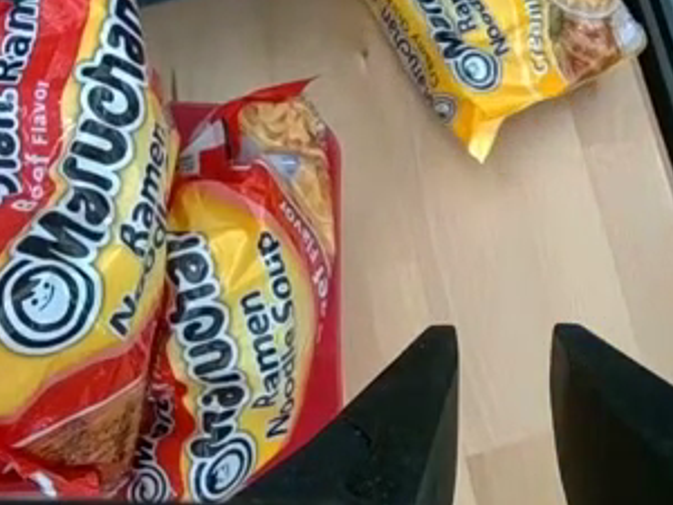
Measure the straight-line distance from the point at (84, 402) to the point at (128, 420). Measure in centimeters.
~2.2 cm
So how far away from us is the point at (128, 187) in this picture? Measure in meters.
~0.176 m
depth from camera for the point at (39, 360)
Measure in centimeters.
~15.9 cm
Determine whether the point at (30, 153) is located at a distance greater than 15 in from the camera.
nope
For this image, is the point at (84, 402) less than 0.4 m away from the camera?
yep
